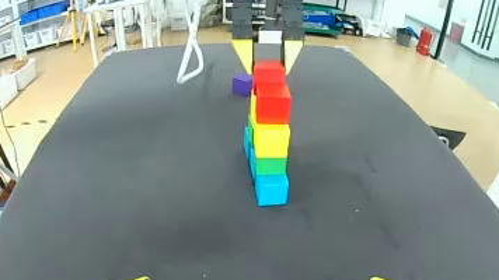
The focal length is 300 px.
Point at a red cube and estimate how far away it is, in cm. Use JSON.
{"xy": [272, 98], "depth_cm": 25.6}
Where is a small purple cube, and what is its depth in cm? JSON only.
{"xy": [241, 84], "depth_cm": 49.9}
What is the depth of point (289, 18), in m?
0.270
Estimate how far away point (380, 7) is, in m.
3.912
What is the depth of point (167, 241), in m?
0.271
